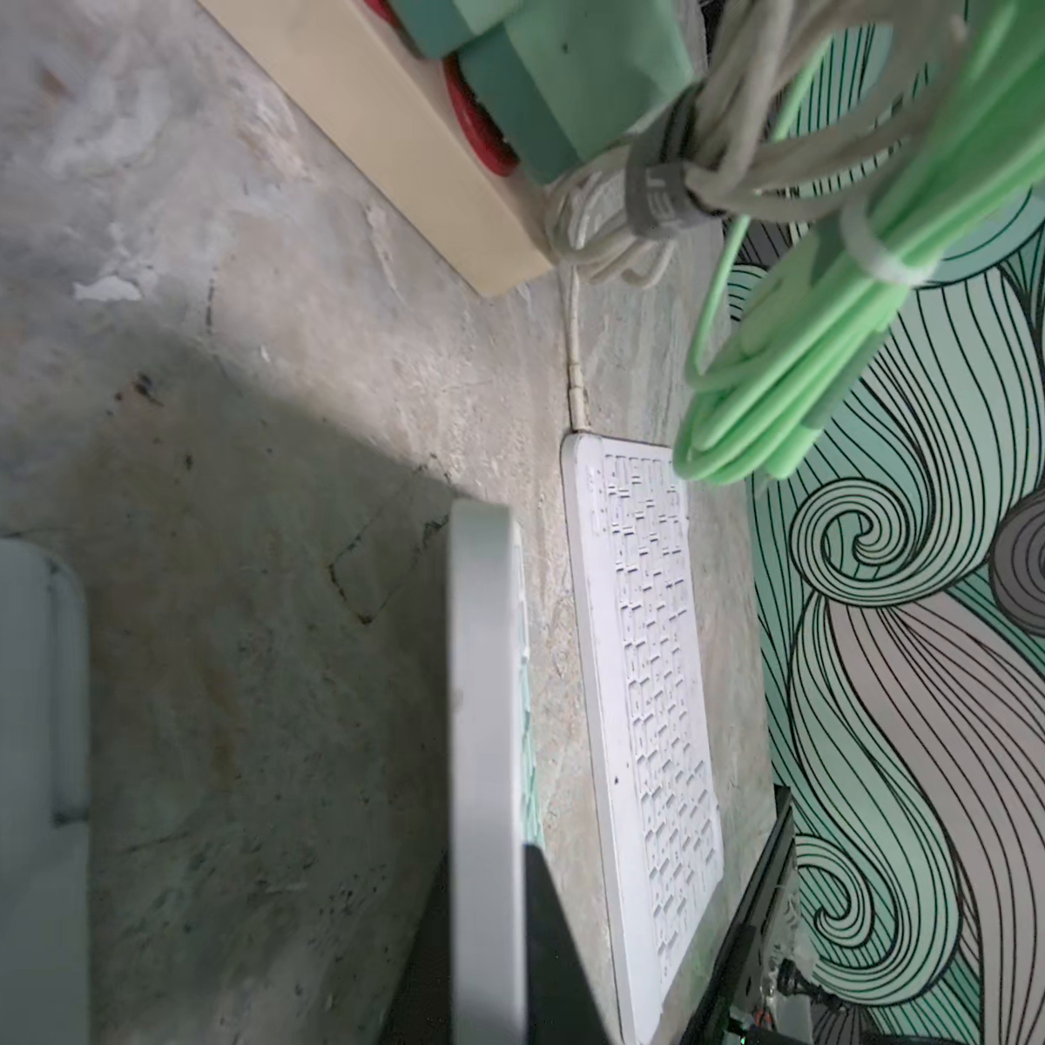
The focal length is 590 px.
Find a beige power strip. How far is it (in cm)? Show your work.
Position in the image: (343, 63)
Edge pixels: (349, 158), (441, 70)
Size in the image = √((441 - 349)² + (158 - 70)²) = 127 px
True size ≈ 3.1 cm
Distance from the camera = focal length × true size / size in the image = 590 × 3.1 / 127 = 14.4 cm
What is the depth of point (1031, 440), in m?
0.489
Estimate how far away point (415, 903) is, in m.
0.153
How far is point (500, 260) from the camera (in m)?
0.189
